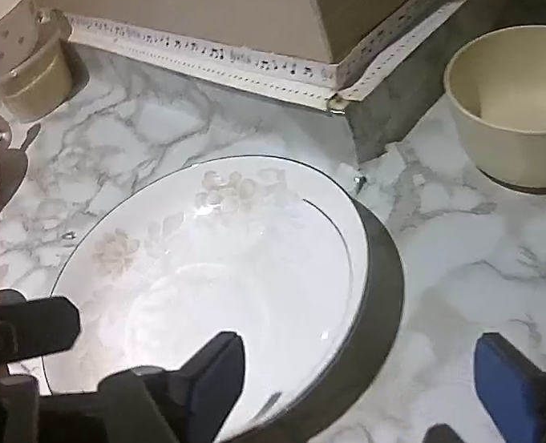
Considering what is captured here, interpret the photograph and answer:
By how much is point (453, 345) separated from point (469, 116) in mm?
128

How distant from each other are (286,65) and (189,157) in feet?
0.40

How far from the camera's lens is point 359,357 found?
1.004 ft

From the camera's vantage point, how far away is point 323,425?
0.29 m

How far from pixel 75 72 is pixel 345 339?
0.50 m

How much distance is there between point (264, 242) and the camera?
361 millimetres

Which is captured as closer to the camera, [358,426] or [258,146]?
[358,426]

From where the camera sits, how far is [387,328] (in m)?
0.31

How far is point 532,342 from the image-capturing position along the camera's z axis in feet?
0.91

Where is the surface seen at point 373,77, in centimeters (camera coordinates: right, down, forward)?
(6.4, -9.3, 37.4)

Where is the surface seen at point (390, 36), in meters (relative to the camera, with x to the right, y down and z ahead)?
(0.078, -0.126, 0.387)

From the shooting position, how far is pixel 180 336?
339 millimetres

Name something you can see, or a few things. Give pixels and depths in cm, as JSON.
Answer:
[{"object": "cream bowl", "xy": [534, 108], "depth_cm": 38.2}]

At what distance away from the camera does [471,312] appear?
302 millimetres

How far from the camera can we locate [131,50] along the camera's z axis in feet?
1.71

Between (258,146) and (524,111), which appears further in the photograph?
(258,146)

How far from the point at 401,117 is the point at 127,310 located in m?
0.22

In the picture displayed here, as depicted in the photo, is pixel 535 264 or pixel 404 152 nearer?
pixel 535 264
